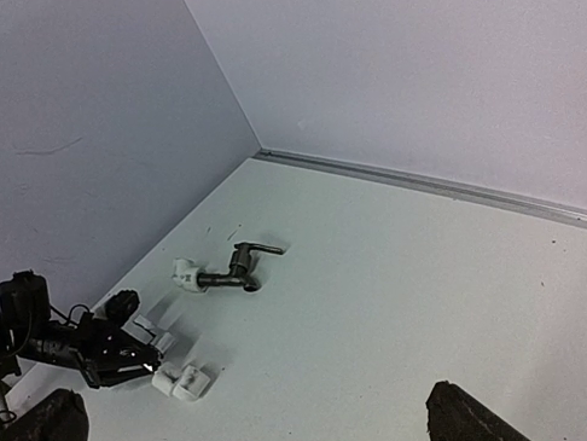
Measure the straight-line distance from pixel (384,15) to pixel (397,290). In m, please. Format: JSON -> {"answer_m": 0.349}
Are the camera and pixel (73,81) separated by more than 2 m? Format: JSON -> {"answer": false}
Find how much deeper pixel (147,128) is than pixel (384,15) in this image. In m, please. Format: JSON -> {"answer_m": 0.244}
Please identify which of pixel (397,290) and pixel (118,131) is nearest the camera. Format: JSON -> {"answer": "pixel (397,290)"}
Tell me the distance from the viewpoint to pixel (279,125). In m, please. Format: JSON -> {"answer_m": 0.821}
